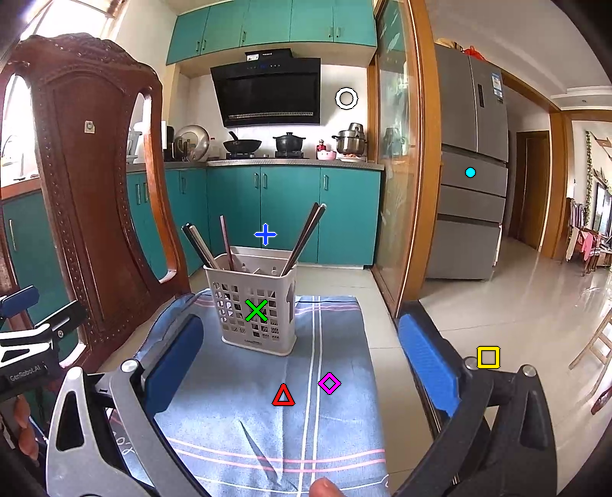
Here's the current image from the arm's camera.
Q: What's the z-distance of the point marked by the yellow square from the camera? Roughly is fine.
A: About 0.8 m
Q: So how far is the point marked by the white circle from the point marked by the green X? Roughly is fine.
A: About 2.1 m
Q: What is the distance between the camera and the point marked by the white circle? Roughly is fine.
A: About 1.8 m
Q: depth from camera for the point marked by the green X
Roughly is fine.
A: About 0.4 m
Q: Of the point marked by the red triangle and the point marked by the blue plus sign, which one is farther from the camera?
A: The point marked by the blue plus sign
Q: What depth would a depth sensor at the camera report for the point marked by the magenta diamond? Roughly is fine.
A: About 0.3 m
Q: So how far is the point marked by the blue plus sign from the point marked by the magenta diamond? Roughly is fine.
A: About 1.5 m
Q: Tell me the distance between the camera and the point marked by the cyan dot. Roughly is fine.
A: About 1.3 m
